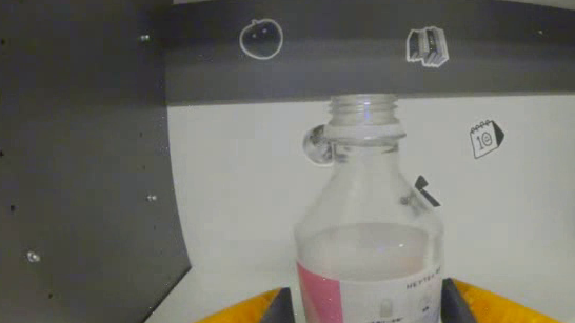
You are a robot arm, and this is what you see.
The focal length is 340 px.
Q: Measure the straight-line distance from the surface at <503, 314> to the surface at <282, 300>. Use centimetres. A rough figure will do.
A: Roughly 10 centimetres.
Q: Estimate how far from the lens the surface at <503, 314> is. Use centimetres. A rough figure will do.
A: Roughly 10 centimetres.
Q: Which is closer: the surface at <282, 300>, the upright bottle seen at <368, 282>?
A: The upright bottle seen at <368, 282>.
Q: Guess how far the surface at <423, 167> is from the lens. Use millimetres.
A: Roughly 341 millimetres.
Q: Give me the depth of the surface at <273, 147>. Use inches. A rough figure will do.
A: Roughly 14 inches.
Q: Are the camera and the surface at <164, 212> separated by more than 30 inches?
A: No.
